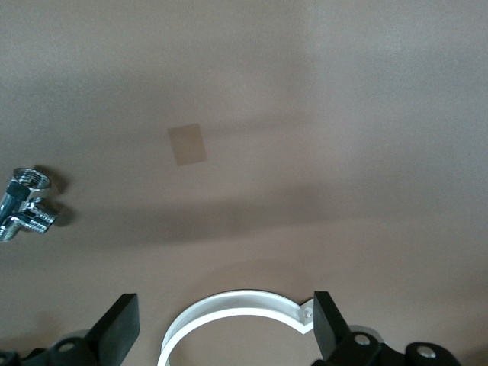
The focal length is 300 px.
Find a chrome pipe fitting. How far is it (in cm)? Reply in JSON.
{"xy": [24, 209], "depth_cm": 21.6}
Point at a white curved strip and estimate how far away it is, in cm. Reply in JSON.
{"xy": [236, 303], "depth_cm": 26.9}
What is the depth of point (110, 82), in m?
0.210
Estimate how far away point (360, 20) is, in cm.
21.0
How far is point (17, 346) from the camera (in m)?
0.282
